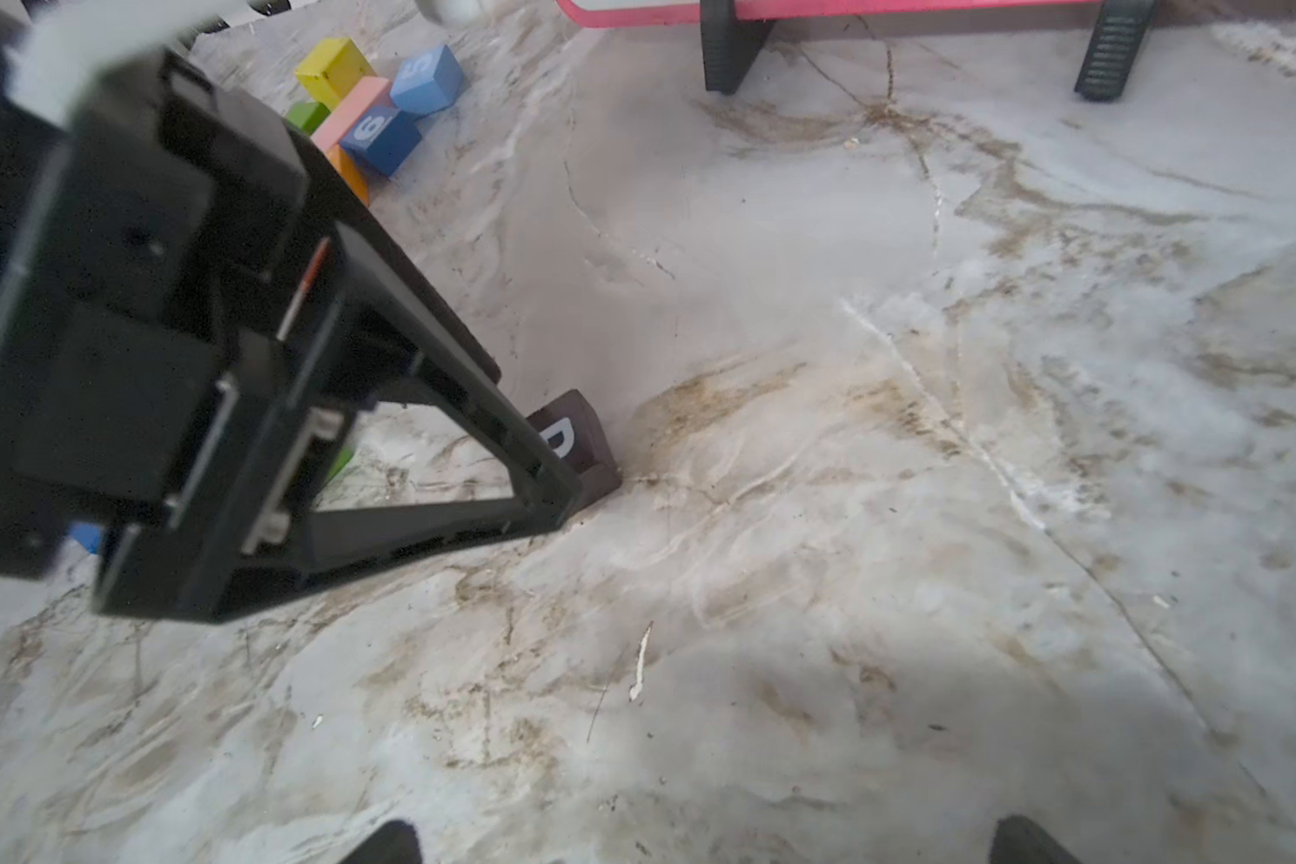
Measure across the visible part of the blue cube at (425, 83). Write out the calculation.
Actual span ≈ 4.0 cm
Edges: (390, 96), (462, 70)
Span in the image = √((462 - 390)² + (96 - 70)²) = 77 px
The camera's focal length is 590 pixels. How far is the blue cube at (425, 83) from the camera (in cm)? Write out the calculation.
Depth = focal length · actual span / span in the image = 590 · 4.0 / 77 = 30.6 cm
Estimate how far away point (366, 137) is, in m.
0.303
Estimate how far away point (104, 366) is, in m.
0.085
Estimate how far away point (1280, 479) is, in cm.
12.5
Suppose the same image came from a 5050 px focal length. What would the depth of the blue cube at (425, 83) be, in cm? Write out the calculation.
Depth = focal length · actual span / span in the image = 5050 · 4.0 / 77 = 262.3 cm
